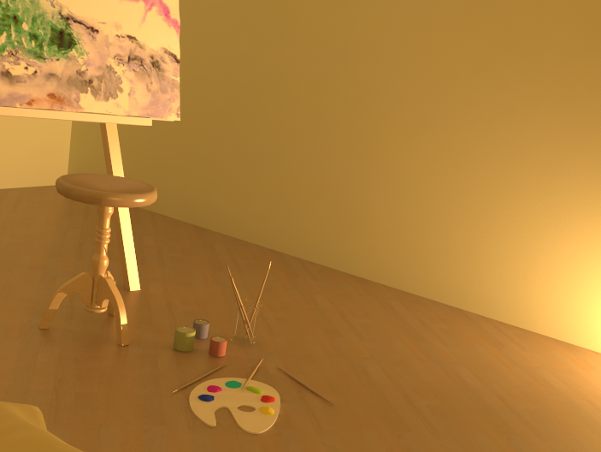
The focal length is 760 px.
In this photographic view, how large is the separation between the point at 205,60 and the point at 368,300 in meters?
1.78

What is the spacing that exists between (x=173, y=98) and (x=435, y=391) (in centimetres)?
166

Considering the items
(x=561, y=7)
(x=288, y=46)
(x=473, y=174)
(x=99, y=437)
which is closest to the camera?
(x=99, y=437)

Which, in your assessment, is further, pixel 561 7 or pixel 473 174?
pixel 473 174

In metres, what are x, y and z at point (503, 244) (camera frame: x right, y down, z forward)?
(1.00, 0.09, 3.68)

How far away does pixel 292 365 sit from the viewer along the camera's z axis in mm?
2775

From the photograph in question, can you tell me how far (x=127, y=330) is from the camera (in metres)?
2.73

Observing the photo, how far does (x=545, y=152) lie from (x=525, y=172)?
13 centimetres

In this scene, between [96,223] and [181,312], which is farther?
[96,223]

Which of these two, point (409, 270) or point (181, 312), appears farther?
point (409, 270)

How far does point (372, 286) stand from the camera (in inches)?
156

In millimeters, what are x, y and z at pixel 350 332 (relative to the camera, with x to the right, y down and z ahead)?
(212, 455, 3223)

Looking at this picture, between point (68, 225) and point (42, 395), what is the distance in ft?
6.74

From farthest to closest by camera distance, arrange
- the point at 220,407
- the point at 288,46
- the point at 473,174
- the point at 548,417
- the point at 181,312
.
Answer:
the point at 288,46 > the point at 473,174 > the point at 181,312 > the point at 548,417 > the point at 220,407

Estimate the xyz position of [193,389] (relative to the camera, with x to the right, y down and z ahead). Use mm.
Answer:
(-345, 529, 2445)

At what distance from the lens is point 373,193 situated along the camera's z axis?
402 cm

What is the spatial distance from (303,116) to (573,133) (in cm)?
145

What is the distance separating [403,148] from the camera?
3907 mm

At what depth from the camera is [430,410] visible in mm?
2581

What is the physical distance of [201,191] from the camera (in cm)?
462

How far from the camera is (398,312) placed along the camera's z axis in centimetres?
361

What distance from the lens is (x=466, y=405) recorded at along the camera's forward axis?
8.76 ft

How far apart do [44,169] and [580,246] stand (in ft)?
11.1
